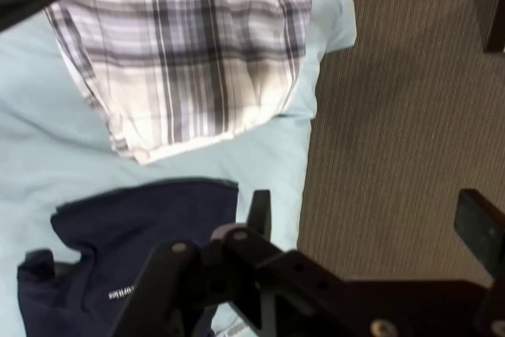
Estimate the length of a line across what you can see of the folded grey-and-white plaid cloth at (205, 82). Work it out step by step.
Real size: about 23.9 cm
Endpoints: (75, 82), (296, 82)
Apparent size = 296 - 75 = 221 px
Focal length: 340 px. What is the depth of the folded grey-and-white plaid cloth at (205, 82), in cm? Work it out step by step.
Depth = focal length * real size / apparent size = 340 * 23.9 / 221 = 36.8 cm
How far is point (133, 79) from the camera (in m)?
0.381
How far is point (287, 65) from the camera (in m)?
0.407
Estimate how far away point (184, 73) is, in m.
0.395
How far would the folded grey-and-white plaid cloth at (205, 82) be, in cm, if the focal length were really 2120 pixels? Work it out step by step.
Depth = focal length * real size / apparent size = 2120 * 23.9 / 221 = 229.3 cm
